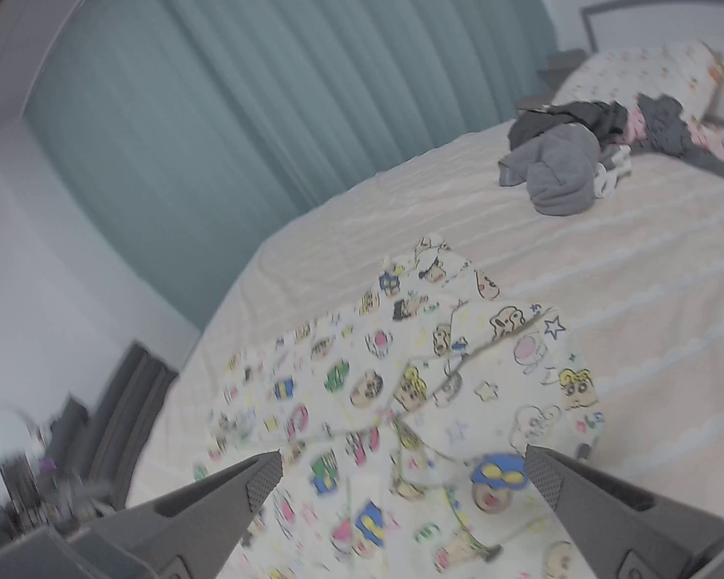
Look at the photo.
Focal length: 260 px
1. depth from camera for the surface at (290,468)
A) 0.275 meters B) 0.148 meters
A)
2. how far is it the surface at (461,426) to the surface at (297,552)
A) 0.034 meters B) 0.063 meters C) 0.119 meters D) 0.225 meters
D)
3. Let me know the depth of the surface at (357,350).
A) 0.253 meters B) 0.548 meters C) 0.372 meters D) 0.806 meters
C)
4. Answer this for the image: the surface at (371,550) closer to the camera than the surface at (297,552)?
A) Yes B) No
A)
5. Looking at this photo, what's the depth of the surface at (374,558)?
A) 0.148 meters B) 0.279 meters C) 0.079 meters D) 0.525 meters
A)
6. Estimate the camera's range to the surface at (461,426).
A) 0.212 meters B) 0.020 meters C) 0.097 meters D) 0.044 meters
A)
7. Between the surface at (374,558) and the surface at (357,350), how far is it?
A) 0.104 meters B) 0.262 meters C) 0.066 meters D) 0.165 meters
B)
